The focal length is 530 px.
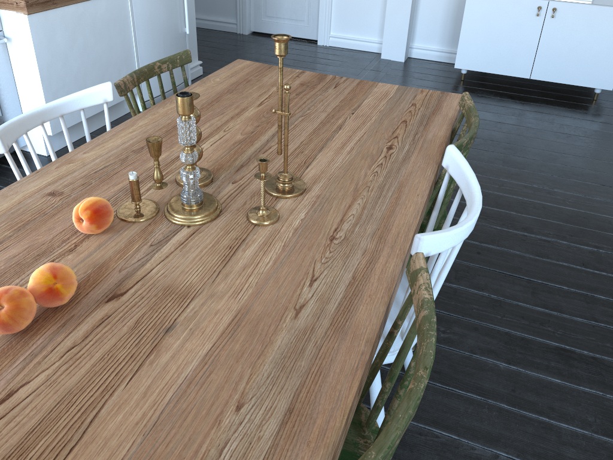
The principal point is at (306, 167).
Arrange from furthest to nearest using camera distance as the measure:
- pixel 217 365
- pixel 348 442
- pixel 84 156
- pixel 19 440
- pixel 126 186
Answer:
pixel 84 156, pixel 126 186, pixel 348 442, pixel 217 365, pixel 19 440

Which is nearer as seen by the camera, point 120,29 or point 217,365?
point 217,365

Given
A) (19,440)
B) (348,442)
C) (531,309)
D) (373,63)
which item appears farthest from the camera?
(373,63)

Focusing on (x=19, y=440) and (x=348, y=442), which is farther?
(x=348, y=442)

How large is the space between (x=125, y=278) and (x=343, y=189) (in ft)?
1.99

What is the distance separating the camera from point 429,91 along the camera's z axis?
2.14 m

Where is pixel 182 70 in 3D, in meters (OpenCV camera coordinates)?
(-0.50, -0.39, 2.14)

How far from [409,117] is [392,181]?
49 centimetres

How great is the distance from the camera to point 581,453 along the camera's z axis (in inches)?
60.7

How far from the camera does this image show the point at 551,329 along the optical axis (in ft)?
6.49

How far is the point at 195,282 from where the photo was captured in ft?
3.53

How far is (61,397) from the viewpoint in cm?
83

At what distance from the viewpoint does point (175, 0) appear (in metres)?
3.73

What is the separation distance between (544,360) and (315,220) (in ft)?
3.69

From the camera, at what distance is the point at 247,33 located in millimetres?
5601

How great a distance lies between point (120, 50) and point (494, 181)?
7.91 ft

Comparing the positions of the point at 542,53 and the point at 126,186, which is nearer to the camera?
the point at 126,186

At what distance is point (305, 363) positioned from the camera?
901 mm

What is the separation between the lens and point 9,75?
2826 millimetres

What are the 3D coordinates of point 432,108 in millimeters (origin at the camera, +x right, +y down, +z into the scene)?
(470, -218, 1966)

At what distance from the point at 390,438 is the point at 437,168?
991 millimetres

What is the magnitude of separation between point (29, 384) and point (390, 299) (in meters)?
0.66

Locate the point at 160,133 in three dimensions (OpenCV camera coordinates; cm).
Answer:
(-47, -11, 169)
